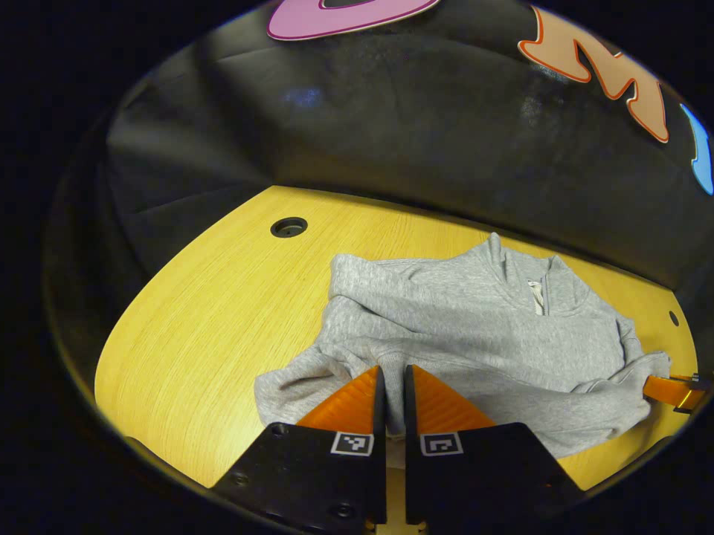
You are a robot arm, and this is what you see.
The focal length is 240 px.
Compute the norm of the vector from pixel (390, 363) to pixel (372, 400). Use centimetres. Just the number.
4.2
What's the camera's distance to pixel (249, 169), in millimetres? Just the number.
395
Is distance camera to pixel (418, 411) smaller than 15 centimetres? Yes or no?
yes
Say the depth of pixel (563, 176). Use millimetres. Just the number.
211
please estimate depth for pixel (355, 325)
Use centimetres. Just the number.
17.9
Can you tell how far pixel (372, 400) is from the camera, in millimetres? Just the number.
95
